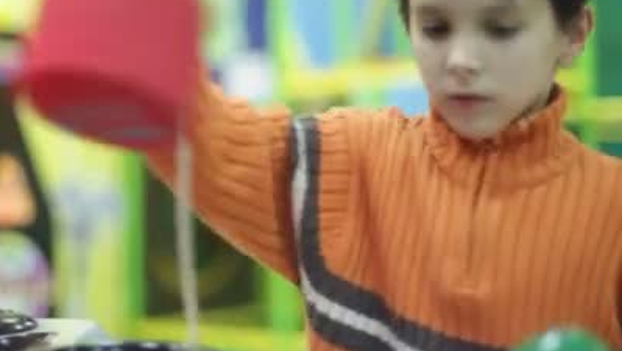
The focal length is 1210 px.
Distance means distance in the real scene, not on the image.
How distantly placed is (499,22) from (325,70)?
2.45 metres

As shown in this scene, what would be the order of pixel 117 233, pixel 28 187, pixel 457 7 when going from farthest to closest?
1. pixel 117 233
2. pixel 28 187
3. pixel 457 7

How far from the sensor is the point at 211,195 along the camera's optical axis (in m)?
0.71

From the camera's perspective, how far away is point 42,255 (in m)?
2.63

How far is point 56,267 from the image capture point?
2.74 meters

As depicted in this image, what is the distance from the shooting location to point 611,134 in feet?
11.4

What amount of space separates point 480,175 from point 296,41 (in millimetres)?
2479

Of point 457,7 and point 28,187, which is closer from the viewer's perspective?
point 457,7

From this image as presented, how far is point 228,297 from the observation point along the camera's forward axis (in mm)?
3218

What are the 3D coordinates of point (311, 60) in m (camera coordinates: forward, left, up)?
(3.23, 0.00, 0.31)

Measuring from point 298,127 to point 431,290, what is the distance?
134mm

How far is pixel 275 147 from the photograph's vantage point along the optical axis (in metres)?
0.74

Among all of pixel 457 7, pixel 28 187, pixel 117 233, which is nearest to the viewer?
pixel 457 7

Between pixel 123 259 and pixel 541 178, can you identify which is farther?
pixel 123 259

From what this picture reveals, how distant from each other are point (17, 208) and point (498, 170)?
6.59ft

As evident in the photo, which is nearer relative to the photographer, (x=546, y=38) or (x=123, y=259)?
(x=546, y=38)

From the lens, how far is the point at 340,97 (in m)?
2.92

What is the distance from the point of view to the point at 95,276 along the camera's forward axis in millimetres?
3206

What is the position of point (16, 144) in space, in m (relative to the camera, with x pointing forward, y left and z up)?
(2.51, 0.62, 0.06)

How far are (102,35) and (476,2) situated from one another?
27 cm

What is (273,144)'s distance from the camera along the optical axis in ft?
2.41

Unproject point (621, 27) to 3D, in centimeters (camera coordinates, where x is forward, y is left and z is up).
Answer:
(365, -92, 44)

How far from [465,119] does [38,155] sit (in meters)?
2.39
